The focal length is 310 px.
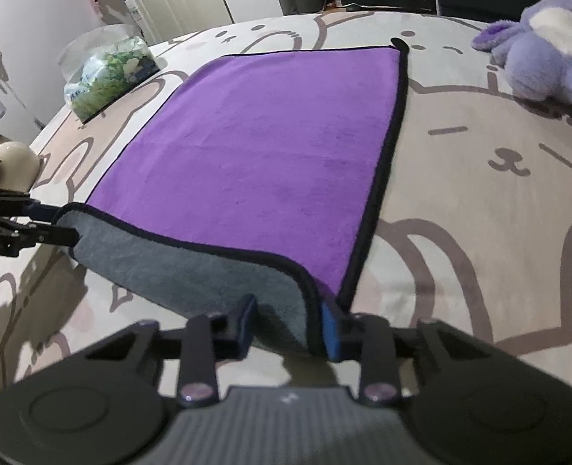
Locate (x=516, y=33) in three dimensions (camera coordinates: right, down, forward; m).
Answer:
(0.273, -0.236, 0.231)

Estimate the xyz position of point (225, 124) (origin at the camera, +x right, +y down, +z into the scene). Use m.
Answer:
(-0.060, -0.106, 0.289)

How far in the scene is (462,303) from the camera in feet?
0.488

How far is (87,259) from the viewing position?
23.5cm

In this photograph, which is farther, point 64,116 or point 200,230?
point 64,116

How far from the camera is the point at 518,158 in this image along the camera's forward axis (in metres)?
0.186

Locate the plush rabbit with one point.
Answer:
[560, 44]

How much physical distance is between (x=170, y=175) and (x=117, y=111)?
0.876ft

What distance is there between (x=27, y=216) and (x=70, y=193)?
0.096m

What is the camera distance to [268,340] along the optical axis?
6.15 inches

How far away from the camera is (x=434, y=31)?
318mm

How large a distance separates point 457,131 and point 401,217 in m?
0.101

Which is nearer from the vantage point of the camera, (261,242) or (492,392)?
(492,392)

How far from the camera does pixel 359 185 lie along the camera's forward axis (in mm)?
208

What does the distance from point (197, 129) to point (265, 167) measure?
109mm

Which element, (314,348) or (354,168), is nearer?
(314,348)

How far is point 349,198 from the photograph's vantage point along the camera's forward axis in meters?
0.204

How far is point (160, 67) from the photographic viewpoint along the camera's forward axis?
481 millimetres
